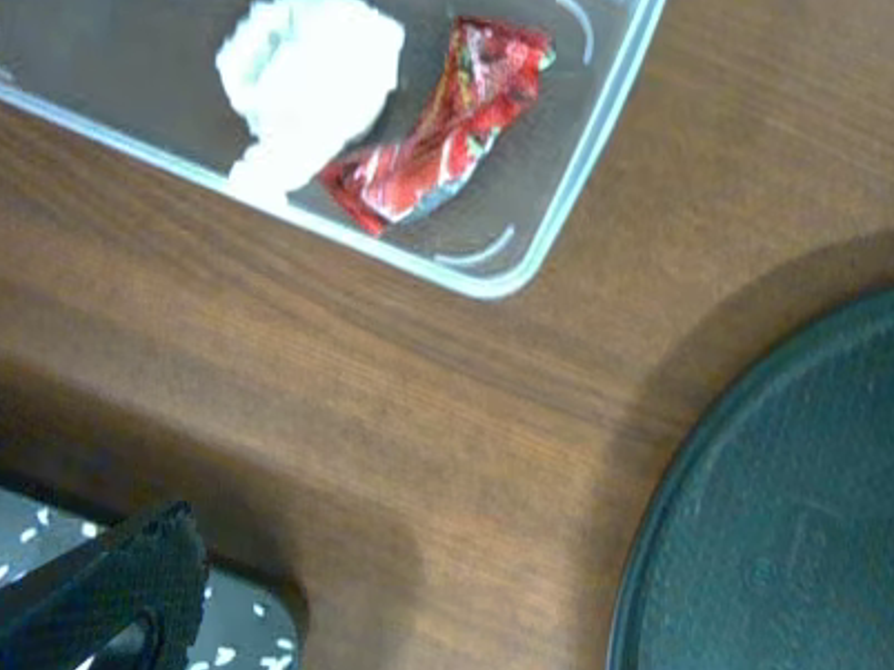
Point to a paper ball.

(308, 67)

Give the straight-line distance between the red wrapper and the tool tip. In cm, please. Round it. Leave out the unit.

22

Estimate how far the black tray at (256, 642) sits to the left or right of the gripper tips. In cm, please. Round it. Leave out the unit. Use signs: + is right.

-12

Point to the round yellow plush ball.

no round yellow plush ball visible

